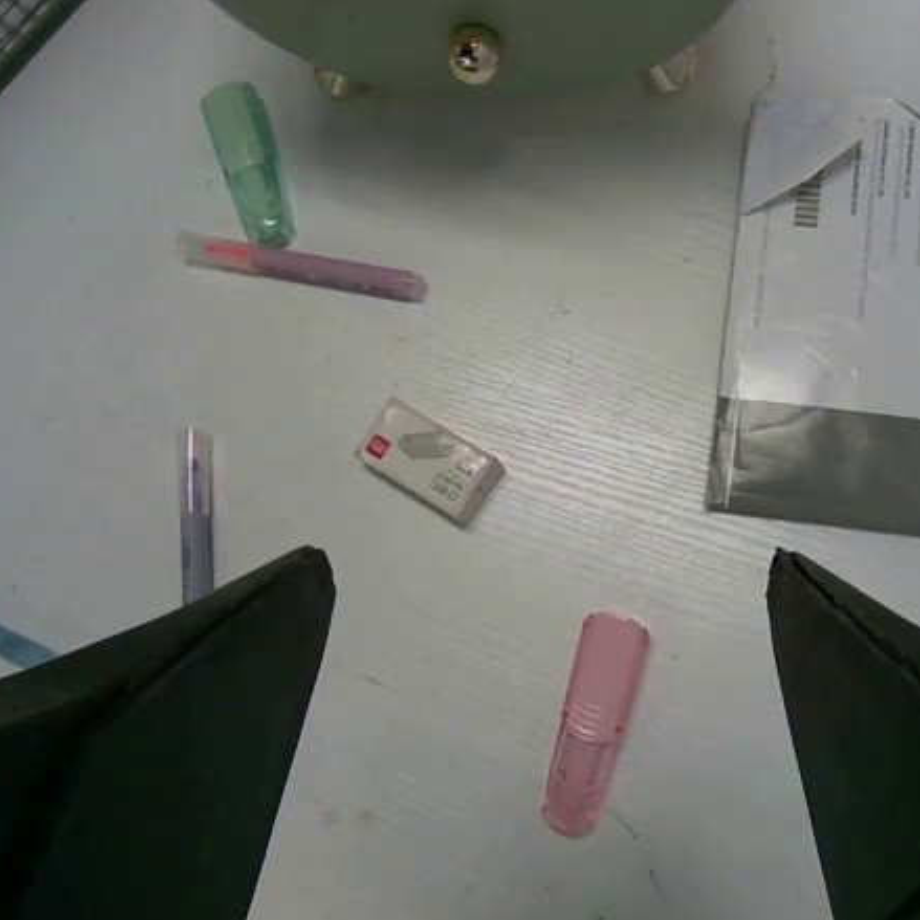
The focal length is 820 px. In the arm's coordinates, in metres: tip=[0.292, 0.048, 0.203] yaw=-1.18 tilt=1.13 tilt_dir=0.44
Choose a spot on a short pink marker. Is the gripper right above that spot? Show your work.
Short pink marker: at (608, 661)
Going straight down, the gripper lands at: (608, 630)
Gap right in the image ≈ 0.000 m
Gap up in the image ≈ -0.012 m
Image right, in the arm's axes = (cos(yaw), sin(yaw)) = (cos(-1.18), sin(-1.18)) = (0.381, -0.925)
Image up, in the arm's axes = (-sin(yaw), cos(yaw)) = (0.925, 0.381)
Move = gap right * image right + gap up * image up = 0.000 * (0.381, -0.925) + (-0.012) * (0.925, 0.381) = (-0.011, -0.005) m
Target = tip + move = (0.292, 0.048) + (-0.011, -0.005) = (0.281, 0.043) m
Length of the move = sqrt((-0.011)^2 + (-0.005)^2) = 0.012 m
Lined up (within 0.02 m)? 0.012 < 0.02, so yes
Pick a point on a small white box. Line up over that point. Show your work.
Small white box: at (407, 447)
Going straight down, the gripper lands at: (608, 630)
Gap right in the image ≈ -0.083 m
Gap up in the image ≈ 0.074 m
Image right, in the arm's axes = (cos(yaw), sin(yaw)) = (cos(-1.18), sin(-1.18)) = (0.381, -0.925)
Image up, in the arm's axes = (-sin(yaw), cos(yaw)) = (0.925, 0.381)
Move = gap right * image right + gap up * image up = -0.083 * (0.381, -0.925) + 0.074 * (0.925, 0.381) = (0.037, 0.105) m
Target = tip + move = (0.292, 0.048) + (0.037, 0.105) = (0.329, 0.153) m
Length of the move = sqrt(0.037^2 + 0.105^2) = 0.111 m
Lined up already (within 0.02 m)? 0.111 >= 0.02, so no
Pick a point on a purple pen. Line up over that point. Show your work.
Purple pen: at (208, 252)
Going straight down, the gripper lands at: (608, 630)
Gap right in the image ≈ -0.188 m
Gap up in the image ≈ 0.173 m
Image right, in the arm's axes = (cos(yaw), sin(yaw)) = (cos(-1.18), sin(-1.18)) = (0.381, -0.925)
Image up, in the arm's axes = (-sin(yaw), cos(yaw)) = (0.925, 0.381)
Move = gap right * image right + gap up * image up = -0.188 * (0.381, -0.925) + 0.173 * (0.925, 0.381) = (0.088, 0.240) m
Target = tip + move = (0.292, 0.048) + (0.088, 0.240) = (0.380, 0.288) m
Length of the move = sqrt(0.088^2 + 0.240^2) = 0.256 m
Lined up already (within 0.02 m)? 0.256 >= 0.02, so no
